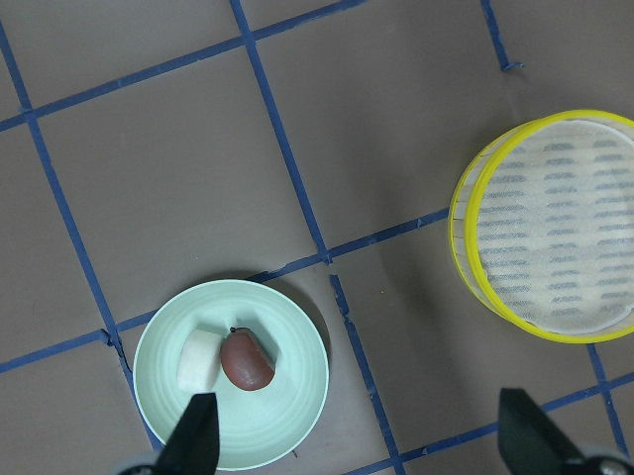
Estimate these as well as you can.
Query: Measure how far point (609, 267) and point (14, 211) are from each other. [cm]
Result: 62.5 cm.
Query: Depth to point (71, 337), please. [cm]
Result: 49.7 cm.
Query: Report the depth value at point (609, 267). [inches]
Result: 18.5 in.
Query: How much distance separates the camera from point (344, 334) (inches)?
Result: 19.7 in.
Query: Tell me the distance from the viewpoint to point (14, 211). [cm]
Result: 48.8 cm.
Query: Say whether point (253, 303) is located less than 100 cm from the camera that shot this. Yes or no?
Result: Yes.
